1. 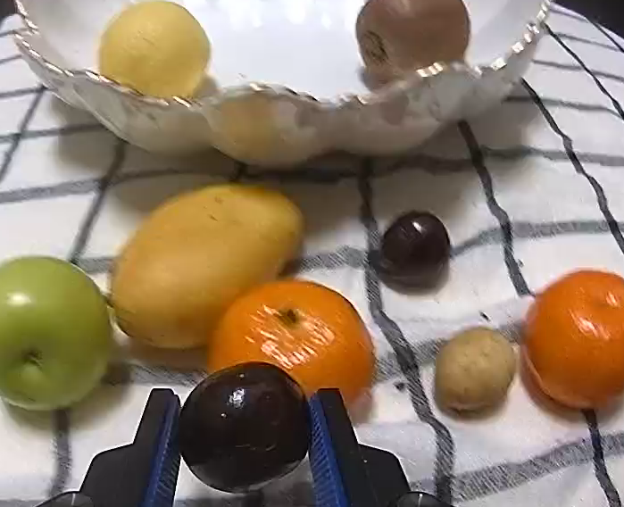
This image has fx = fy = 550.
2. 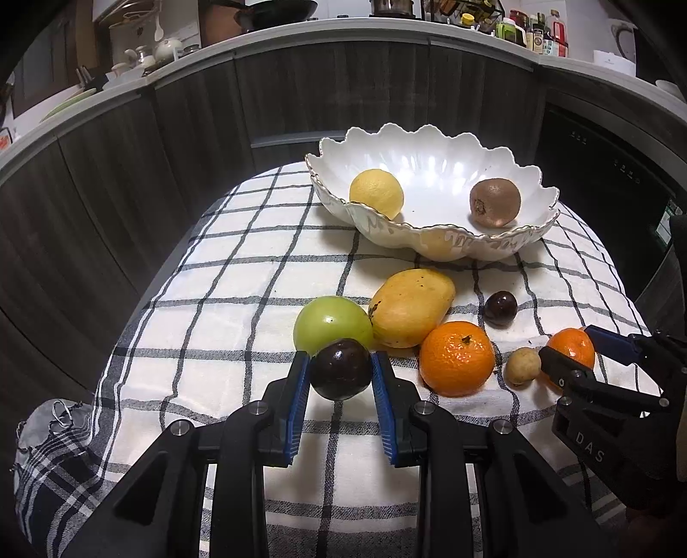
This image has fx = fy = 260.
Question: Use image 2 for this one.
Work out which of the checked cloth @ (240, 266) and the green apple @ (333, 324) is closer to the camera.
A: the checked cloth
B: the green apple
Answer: B: the green apple

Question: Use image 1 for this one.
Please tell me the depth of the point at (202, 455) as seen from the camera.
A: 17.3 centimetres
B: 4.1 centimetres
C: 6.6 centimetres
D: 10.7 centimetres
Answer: D: 10.7 centimetres

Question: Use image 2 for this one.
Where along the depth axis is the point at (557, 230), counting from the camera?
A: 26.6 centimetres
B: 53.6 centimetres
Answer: A: 26.6 centimetres

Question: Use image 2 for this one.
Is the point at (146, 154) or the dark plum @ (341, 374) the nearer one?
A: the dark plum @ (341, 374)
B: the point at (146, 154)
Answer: A: the dark plum @ (341, 374)

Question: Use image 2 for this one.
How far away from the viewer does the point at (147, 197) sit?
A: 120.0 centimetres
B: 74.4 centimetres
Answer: B: 74.4 centimetres

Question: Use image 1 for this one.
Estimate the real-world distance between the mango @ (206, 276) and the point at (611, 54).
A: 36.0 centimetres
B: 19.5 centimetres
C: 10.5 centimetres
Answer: A: 36.0 centimetres

